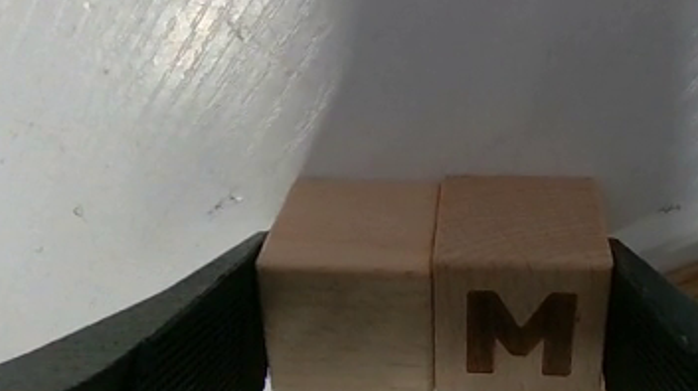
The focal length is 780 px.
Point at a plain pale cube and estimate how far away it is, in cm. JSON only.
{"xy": [347, 285], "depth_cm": 12.7}
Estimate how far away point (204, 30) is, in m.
0.141
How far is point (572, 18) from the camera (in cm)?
13.7
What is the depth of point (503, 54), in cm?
14.1
